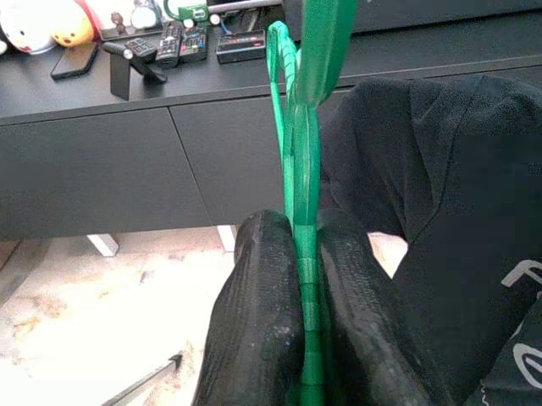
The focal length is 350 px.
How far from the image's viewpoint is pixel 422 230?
218mm

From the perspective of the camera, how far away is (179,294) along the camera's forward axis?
0.97m

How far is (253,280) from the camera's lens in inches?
2.53

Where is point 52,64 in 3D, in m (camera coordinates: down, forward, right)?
(-0.312, 0.778, -0.507)

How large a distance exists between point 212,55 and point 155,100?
0.546 feet

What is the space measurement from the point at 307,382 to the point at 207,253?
3.370 feet

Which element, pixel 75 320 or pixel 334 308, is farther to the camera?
pixel 75 320

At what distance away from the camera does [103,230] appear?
84.4 cm

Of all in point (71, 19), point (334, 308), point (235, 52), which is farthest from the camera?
point (71, 19)

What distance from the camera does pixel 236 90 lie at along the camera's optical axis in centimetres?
56.0

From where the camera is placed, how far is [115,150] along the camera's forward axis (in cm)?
66.1

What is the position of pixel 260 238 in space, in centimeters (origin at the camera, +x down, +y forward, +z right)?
(0.8, 7.6, -0.3)

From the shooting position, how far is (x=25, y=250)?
1169mm

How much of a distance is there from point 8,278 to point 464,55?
53.68 inches

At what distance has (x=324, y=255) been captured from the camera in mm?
72

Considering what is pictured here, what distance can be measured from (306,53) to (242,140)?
57.9 centimetres

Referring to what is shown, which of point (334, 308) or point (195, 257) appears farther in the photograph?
point (195, 257)

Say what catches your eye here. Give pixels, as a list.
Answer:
- green hanger (304,169)
